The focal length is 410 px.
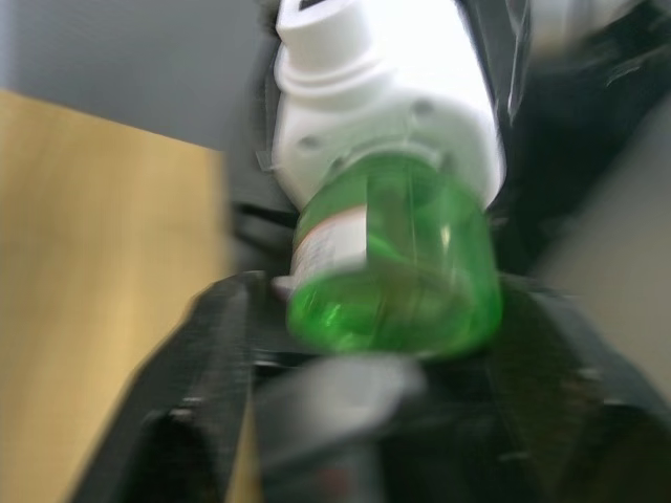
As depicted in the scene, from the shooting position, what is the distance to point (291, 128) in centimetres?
8.9

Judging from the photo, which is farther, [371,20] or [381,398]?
[381,398]

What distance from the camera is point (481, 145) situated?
8.4cm

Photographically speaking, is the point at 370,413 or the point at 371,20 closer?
the point at 371,20

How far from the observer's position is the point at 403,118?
0.269 ft

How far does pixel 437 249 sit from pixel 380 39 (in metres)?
0.04

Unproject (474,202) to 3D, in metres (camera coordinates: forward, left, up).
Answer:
(0.084, -0.028, 0.010)

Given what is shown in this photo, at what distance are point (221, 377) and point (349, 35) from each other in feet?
0.21

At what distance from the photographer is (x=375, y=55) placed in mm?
77

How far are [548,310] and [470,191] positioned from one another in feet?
0.10

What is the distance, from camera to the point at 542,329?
70 millimetres

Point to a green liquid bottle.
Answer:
[395, 263]

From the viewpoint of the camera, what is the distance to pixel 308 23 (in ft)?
0.24

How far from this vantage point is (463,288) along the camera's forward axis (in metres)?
0.07

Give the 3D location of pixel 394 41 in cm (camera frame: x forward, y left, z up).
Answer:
(7.8, -1.1, 4.0)

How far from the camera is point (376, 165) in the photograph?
80mm
